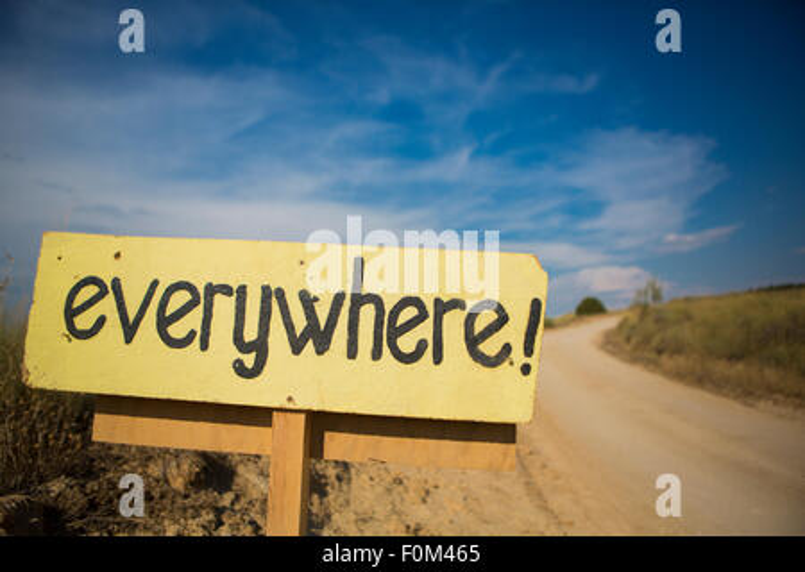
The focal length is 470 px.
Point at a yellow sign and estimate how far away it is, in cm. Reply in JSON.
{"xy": [290, 326], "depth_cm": 54.7}
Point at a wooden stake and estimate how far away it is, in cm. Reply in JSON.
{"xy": [288, 474], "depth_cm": 57.1}
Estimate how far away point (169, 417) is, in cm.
60.0
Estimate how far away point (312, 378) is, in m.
0.546
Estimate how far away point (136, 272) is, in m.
0.571
